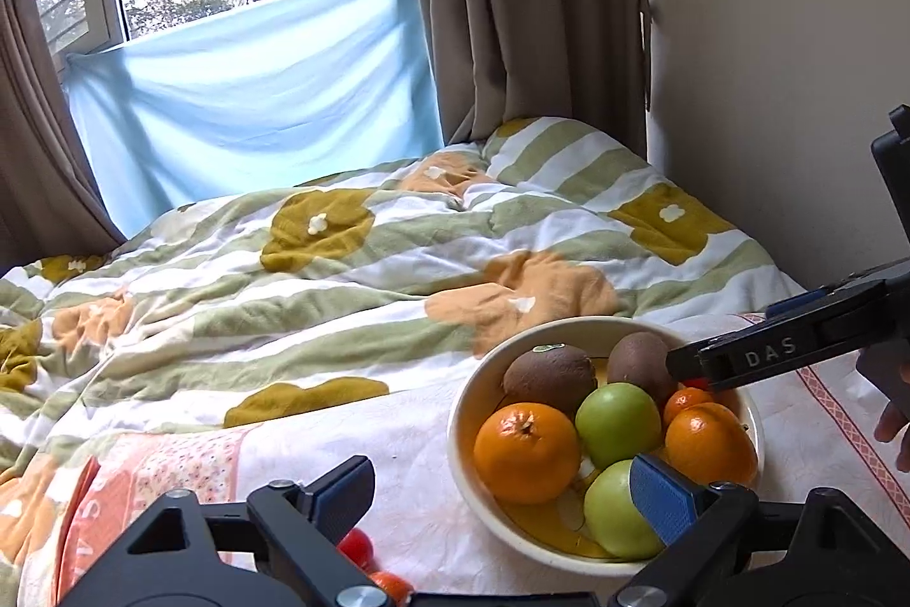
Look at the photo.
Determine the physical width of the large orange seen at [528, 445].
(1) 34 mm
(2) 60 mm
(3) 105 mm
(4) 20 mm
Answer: 2
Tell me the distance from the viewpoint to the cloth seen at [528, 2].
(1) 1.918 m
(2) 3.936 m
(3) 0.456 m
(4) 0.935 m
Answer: 4
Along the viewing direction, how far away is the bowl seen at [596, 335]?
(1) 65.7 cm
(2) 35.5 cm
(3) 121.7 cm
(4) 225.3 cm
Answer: 2
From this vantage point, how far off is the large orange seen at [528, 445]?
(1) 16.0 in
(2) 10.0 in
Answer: 2
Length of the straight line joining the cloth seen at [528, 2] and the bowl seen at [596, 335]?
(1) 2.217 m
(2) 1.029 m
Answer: 2
